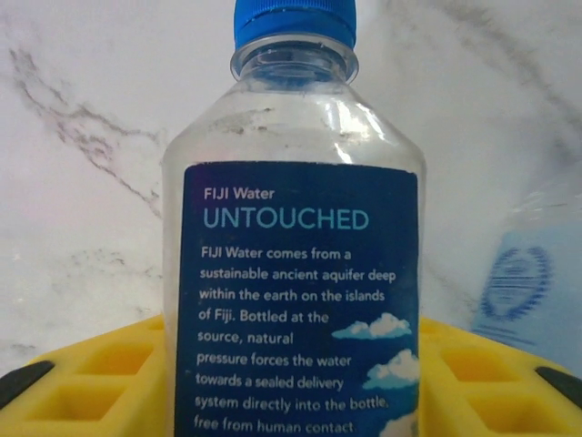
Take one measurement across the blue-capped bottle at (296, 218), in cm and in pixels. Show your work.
Physical size ≈ 4.7 cm
Opposite edges: (164, 218), (421, 218)
Size in the image = 421 − 164 = 257 px
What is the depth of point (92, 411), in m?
0.062
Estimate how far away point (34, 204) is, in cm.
11.6
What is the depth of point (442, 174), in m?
0.145
